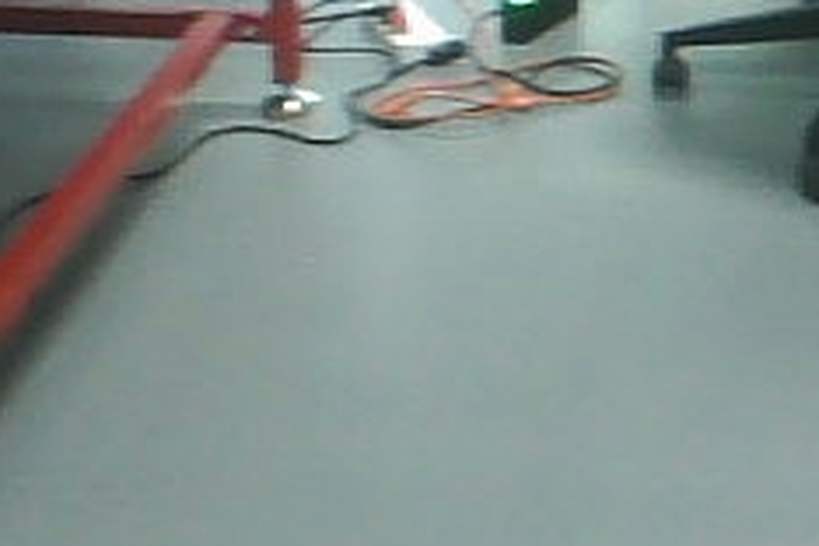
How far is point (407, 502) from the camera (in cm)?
164.4
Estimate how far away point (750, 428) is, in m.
1.72
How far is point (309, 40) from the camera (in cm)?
242.6
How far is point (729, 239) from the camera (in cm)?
209.6
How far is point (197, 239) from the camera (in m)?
2.14
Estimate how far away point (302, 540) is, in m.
1.59
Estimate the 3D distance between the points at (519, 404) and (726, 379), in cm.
22.4
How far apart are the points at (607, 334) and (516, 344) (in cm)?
10.7
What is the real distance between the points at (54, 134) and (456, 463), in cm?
100.7
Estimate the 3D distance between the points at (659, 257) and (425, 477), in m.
0.55
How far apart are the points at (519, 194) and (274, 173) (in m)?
0.33
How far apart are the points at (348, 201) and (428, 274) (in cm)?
24.9
